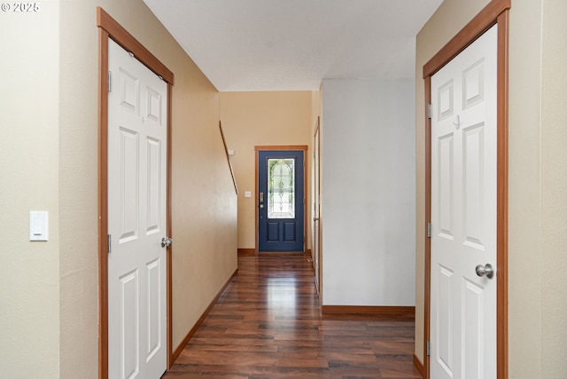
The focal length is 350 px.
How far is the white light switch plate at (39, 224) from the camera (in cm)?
129.9
